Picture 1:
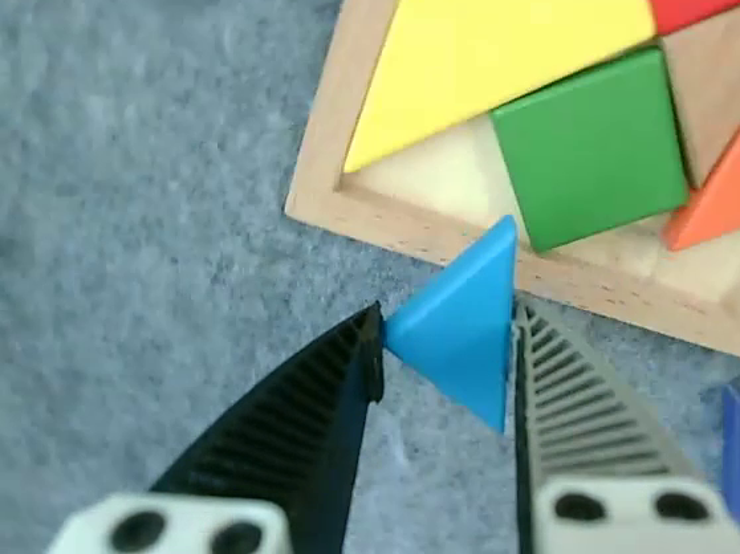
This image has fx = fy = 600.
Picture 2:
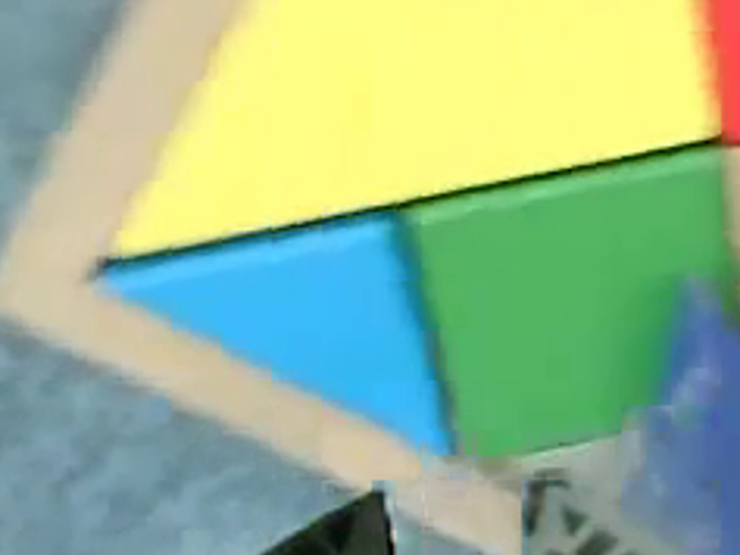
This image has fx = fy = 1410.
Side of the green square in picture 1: right.
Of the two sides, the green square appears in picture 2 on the right.
